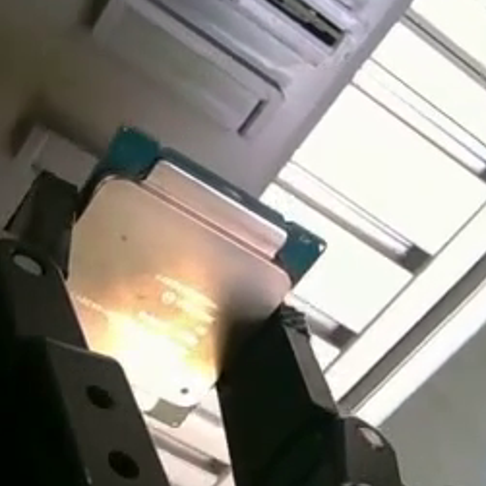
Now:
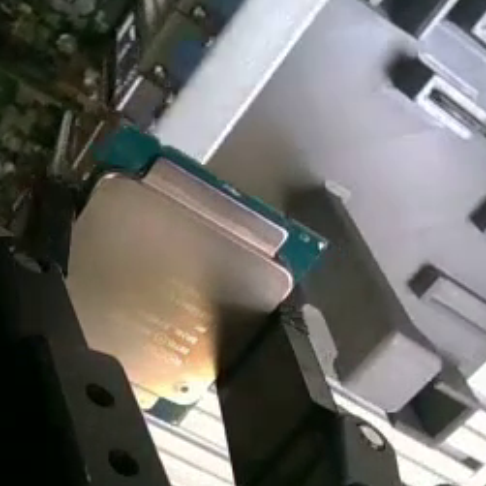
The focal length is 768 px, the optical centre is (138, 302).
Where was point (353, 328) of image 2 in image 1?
out of view
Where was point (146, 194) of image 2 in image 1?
moved
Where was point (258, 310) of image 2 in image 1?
moved
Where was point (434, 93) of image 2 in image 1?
out of view
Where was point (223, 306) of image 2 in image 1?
moved
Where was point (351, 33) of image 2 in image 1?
out of view
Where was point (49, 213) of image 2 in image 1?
on the gripper
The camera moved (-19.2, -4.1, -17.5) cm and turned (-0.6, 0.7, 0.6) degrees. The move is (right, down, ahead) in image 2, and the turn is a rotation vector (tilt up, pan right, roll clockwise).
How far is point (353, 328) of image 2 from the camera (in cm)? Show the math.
Same point in image 1: out of view, so can't triangulate
Depth by eye ~ 29.1 cm
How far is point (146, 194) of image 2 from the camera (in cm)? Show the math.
Same point in image 1: it moved, so can't triangulate
Depth by eye ~ 13.2 cm
